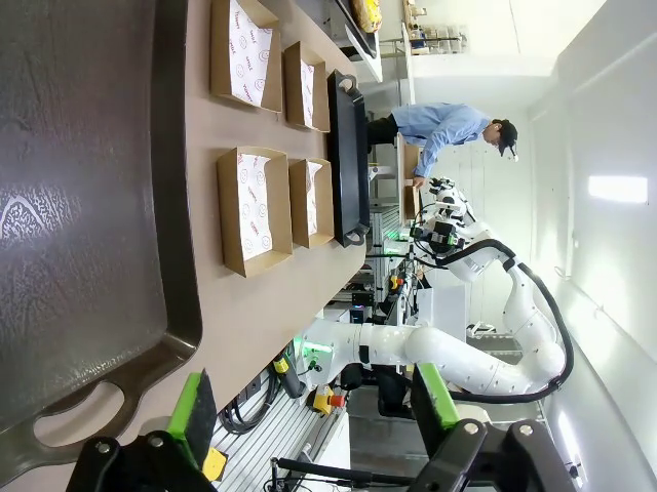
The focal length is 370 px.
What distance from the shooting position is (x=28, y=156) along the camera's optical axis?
0.175 metres

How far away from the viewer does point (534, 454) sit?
0.072 meters

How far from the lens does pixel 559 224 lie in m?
3.650

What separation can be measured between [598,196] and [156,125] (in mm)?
3558

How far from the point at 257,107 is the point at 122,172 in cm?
23.7

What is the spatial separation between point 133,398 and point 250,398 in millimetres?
530

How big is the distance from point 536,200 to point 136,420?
4902mm

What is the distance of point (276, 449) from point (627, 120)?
313.0cm

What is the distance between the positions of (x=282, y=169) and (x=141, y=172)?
0.241m

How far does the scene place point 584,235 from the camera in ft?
9.928

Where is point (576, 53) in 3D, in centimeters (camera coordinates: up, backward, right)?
(196.7, -273.0, 248.1)

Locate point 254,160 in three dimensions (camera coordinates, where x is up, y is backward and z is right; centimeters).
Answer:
(11.8, -46.7, -9.6)

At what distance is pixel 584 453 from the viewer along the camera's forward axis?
95.17 inches

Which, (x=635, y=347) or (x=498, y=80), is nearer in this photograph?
(x=635, y=347)

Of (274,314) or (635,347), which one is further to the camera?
(635,347)

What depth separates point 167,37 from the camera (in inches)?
10.75

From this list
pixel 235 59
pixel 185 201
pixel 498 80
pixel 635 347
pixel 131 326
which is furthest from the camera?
pixel 498 80

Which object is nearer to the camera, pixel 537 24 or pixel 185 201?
pixel 185 201

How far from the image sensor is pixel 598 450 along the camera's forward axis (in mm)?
2196

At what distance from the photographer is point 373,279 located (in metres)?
2.576

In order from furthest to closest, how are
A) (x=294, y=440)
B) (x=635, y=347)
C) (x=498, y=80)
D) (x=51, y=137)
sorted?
1. (x=498, y=80)
2. (x=635, y=347)
3. (x=294, y=440)
4. (x=51, y=137)

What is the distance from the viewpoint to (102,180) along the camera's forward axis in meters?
0.239

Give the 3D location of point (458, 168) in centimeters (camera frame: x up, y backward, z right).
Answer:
(102.8, -437.6, 163.3)
